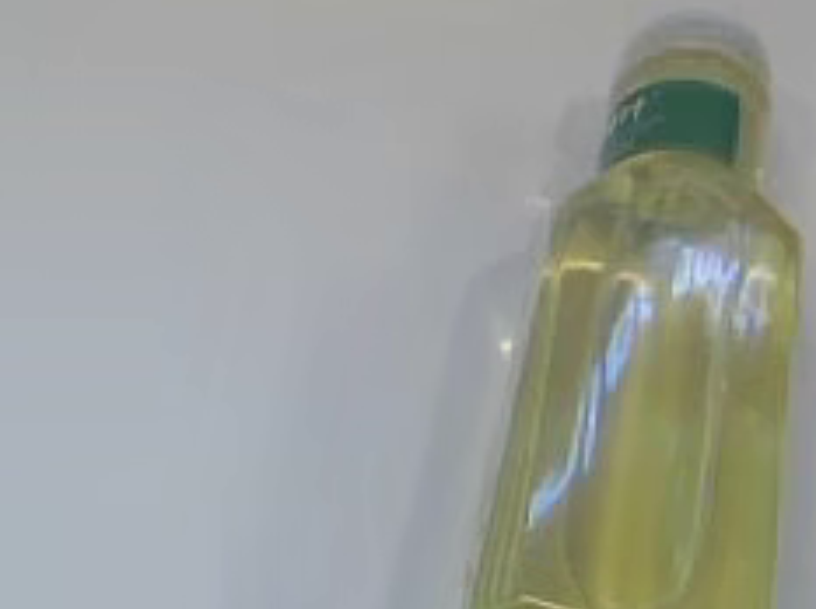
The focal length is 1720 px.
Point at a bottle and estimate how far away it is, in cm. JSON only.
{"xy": [625, 579], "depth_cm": 34.8}
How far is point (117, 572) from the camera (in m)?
0.419
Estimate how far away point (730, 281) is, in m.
0.390
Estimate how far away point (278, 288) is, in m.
0.474
